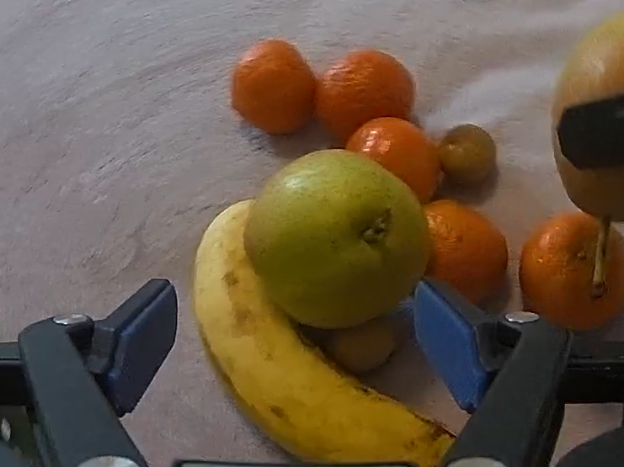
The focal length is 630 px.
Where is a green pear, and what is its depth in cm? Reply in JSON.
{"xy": [334, 236], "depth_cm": 19.5}
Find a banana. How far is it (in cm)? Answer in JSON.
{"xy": [292, 371], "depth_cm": 21.1}
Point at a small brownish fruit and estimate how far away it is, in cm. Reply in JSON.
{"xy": [361, 346], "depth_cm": 22.3}
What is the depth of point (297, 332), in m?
0.224
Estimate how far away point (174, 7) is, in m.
0.404
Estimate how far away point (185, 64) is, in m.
0.366
